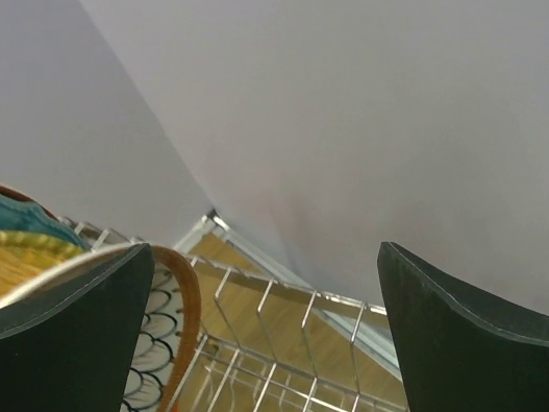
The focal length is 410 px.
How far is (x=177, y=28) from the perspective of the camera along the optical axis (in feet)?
1.33

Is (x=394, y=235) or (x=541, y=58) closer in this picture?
(x=541, y=58)

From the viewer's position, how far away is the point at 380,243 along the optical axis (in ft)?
1.50

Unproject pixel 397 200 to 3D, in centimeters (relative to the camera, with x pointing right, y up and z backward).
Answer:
(11.4, 0.5, -37.8)

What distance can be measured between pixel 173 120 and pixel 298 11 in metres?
0.37

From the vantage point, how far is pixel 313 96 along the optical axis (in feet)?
1.13

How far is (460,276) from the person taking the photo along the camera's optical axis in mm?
399

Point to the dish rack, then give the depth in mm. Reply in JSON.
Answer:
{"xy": [288, 363], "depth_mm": 595}

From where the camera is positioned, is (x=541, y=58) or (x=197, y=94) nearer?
(x=541, y=58)

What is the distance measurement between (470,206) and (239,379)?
41.5 cm

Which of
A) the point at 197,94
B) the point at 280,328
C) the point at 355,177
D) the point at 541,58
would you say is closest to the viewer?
the point at 541,58

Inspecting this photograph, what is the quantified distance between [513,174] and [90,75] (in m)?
0.54

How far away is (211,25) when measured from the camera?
0.36 metres

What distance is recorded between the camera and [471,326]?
0.08m

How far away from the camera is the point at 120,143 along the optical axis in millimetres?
639

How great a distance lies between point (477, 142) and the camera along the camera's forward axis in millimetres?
266

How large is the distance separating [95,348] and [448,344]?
86mm

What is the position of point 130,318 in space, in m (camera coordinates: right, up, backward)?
(-0.045, -0.035, -0.129)
